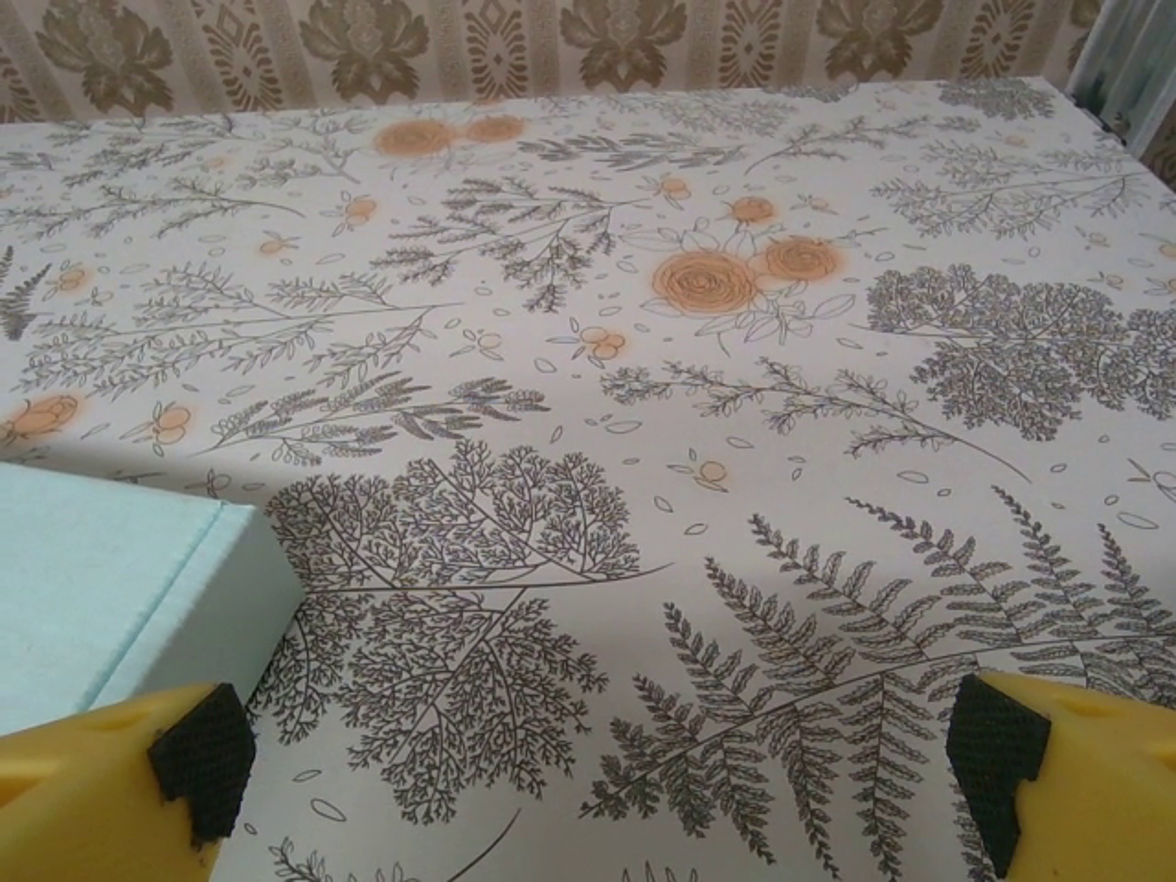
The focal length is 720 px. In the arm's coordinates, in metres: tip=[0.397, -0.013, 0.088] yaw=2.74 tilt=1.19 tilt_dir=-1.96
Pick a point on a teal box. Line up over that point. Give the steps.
Teal box: at (136, 588)
Where the gripper would land: (611, 858)
Offset right in the image ≈ -0.094 m
Offset up in the image ≈ 0.039 m
Image right, in the arm's axes = (cos(yaw), sin(yaw)) = (cos(2.74), sin(2.74)) = (-0.920, 0.391)
Image up, in the arm's axes = (-sin(yaw), cos(yaw)) = (-0.391, -0.920)
Move = offset right × image right + offset up × image up = -0.094 × (-0.920, 0.391) + 0.039 × (-0.391, -0.920) = (0.071, -0.073) m
Target = tip + move = (0.397, -0.013) + (0.071, -0.073) = (0.468, -0.086) m
Distance to move = √(0.071² + (-0.073)²) = 0.102 m
Lined up before the move (within 0.02 m)? 0.102 ≥ 0.02, so no
